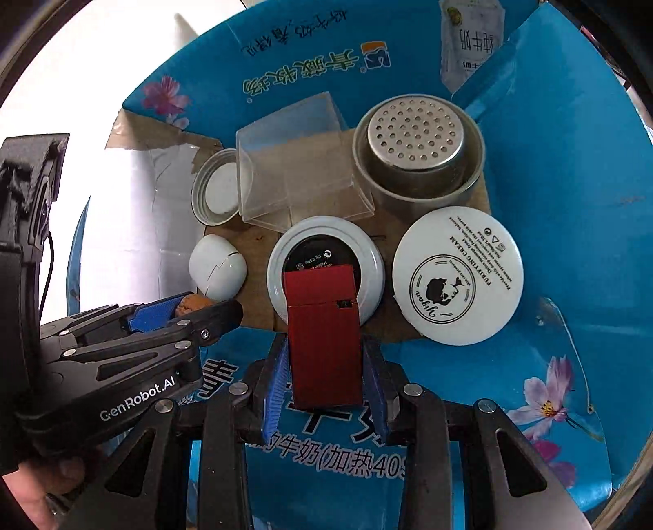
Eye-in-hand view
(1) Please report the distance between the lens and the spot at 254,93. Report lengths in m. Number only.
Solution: 0.143
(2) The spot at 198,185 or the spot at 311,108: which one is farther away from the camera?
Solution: spot at 198,185
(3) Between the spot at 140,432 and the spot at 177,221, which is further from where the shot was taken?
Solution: spot at 177,221
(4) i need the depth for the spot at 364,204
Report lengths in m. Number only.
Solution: 0.141
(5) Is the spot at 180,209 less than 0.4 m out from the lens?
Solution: yes
